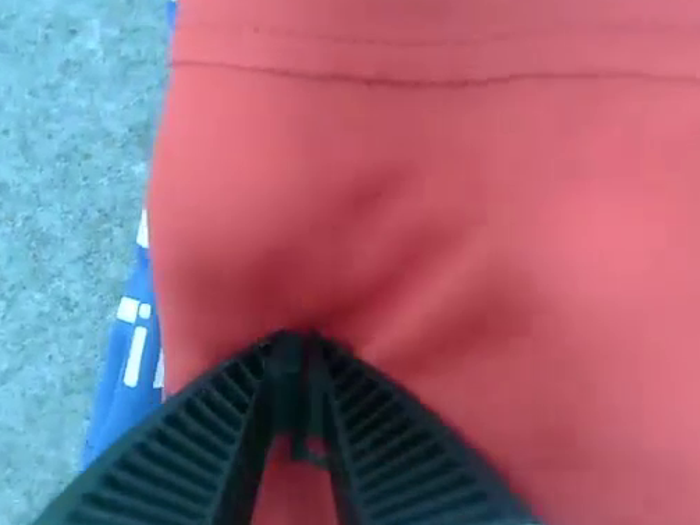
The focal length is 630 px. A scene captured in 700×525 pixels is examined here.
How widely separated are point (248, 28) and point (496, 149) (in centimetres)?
6.3

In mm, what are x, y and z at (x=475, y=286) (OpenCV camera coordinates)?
(27, 5, 135)

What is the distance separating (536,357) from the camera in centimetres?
12.9

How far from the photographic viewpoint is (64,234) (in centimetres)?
17.7

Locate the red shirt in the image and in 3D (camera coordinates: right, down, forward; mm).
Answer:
[483,194], at (29, -15, 138)

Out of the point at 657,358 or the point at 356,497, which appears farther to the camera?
the point at 657,358

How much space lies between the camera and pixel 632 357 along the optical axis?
128mm

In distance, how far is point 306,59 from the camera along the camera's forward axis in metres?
0.14

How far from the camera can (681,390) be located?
0.416 feet

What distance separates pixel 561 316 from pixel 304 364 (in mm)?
54

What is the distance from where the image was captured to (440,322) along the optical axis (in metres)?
0.13

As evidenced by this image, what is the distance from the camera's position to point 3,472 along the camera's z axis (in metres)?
0.17

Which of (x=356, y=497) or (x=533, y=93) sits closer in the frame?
(x=356, y=497)

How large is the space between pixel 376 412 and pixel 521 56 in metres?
0.08

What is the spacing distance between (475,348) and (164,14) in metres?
0.13

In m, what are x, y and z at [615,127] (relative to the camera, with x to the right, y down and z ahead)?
(0.056, -0.029, 0.133)

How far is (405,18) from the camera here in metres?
0.14
